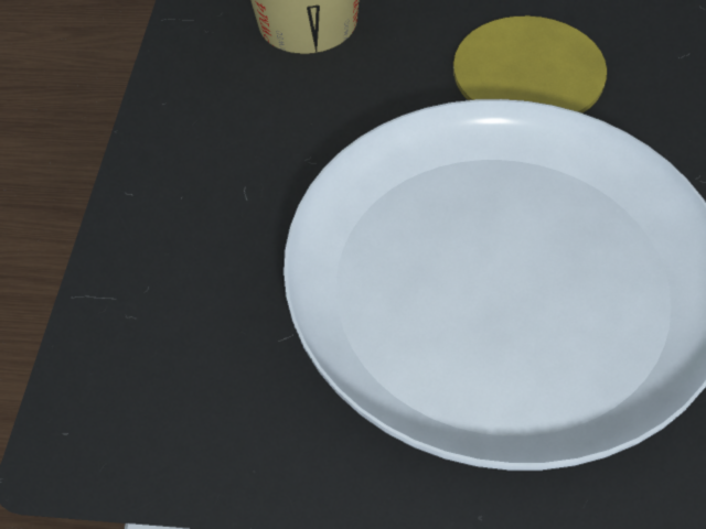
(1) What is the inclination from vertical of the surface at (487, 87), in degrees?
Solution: 90°
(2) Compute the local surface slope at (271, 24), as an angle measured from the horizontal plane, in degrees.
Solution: 84°
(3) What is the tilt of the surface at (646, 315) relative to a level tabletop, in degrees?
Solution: 0°
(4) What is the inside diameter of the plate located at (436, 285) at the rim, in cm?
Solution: 22 cm
